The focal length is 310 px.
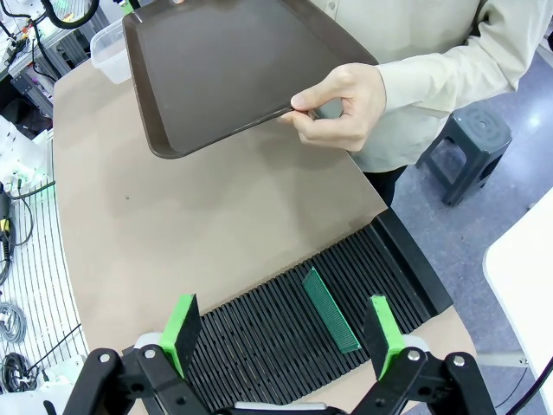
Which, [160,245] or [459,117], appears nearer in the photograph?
[160,245]

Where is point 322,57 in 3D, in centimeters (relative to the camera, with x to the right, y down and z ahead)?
(6.4, -21.1, 40.1)

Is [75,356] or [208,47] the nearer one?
[208,47]

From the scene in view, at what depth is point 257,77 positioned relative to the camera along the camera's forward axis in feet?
1.267

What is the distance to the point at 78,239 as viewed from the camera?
552 mm

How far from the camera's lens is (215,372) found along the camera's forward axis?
16.29 inches

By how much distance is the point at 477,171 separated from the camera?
1148 mm

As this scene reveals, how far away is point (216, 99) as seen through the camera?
374mm

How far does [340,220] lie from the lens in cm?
51.1

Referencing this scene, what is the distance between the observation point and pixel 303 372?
0.403 metres

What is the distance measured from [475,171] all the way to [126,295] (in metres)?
1.349

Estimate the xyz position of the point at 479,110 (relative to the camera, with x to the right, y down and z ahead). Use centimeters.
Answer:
(91.3, -44.4, 114.8)

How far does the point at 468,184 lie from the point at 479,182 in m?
0.164

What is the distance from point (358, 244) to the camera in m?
0.471

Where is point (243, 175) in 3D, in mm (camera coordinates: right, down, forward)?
(-60, -59, 564)

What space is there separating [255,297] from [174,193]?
25.4cm

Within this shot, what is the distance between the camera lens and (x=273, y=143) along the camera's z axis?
1.919ft

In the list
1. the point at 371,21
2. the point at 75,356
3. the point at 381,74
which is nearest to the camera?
the point at 381,74

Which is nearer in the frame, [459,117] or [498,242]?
[498,242]

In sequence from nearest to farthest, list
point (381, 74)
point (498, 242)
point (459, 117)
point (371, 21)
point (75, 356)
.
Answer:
point (381, 74)
point (371, 21)
point (498, 242)
point (75, 356)
point (459, 117)

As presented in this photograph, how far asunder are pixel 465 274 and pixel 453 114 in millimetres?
719

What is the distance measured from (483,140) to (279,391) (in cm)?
123.6

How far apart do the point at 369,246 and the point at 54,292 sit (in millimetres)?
775
